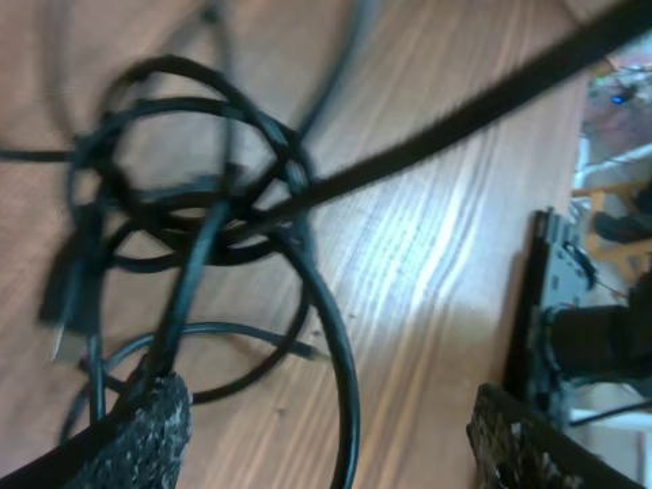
Is the point at [131, 340] located more distant from the camera compared to the point at [424, 196]? Write 1 for yes and 0 for no.
Answer: 0
What depth does the camera see the point at [367, 465] at, in m?
Answer: Maybe 0.298 metres.
Camera-to-point at [140, 341] range, in m?
Answer: Close to 0.237 metres.
Find the distance between the point at [230, 366] and the camera. [m]
Answer: Roughly 0.262 metres from the viewpoint.
Would the point at [526, 420] be farther from the viewpoint than the point at [22, 435]? Write 1 for yes and 0 for no.
Answer: 0
Length of the straight line joining the point at [140, 341] and the point at [22, 435], in m?
Answer: About 0.064 metres, straight-line.
